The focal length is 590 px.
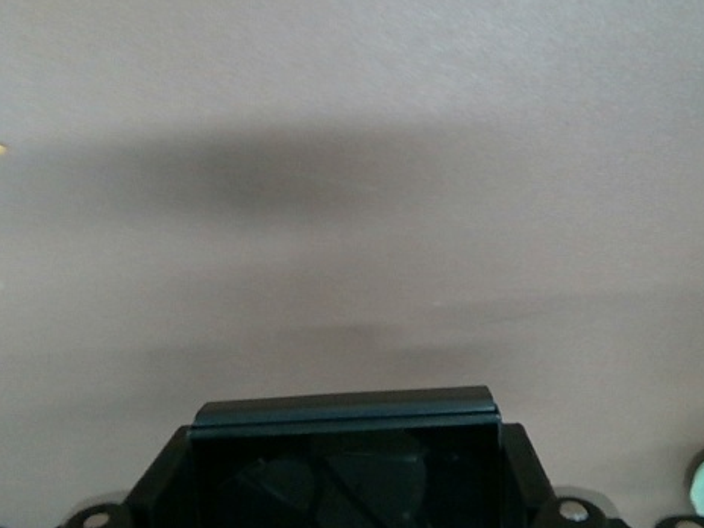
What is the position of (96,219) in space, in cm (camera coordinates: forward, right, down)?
(21.7, -9.2, -1.6)

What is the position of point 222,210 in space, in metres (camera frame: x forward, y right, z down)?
(0.214, -0.046, -0.020)

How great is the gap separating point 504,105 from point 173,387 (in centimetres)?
16.4

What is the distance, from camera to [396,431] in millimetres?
140

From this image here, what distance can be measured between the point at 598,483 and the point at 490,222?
0.122 metres

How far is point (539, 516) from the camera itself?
4.37 inches

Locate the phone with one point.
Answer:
(346,477)

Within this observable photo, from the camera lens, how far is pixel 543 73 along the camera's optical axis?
19.4cm

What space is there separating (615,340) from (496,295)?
0.051 metres

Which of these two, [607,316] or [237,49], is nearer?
[237,49]

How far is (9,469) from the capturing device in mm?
250

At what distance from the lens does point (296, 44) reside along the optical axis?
0.196 metres

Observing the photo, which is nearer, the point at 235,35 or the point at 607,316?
the point at 235,35

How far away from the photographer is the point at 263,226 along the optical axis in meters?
0.215

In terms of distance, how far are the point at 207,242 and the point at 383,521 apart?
11.9cm

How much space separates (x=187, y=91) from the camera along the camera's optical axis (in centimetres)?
20.2

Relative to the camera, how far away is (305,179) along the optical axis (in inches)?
8.25

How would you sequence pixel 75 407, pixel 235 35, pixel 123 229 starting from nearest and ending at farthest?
1. pixel 235 35
2. pixel 123 229
3. pixel 75 407
